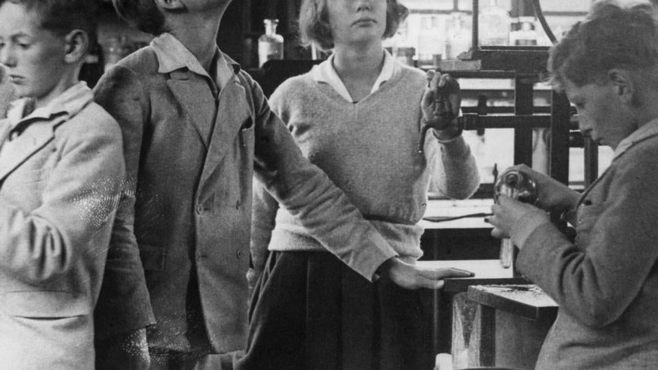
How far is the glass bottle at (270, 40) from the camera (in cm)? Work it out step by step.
Edges: (265, 18), (265, 64)
Physical size ≈ 17.5 cm
Apparent size = 64 − 18 = 46 px
Focal length ≈ 1770 px
Depth = focal length × physical size / apparent size = 1770 × 17.5 / 46 = 673.4 cm
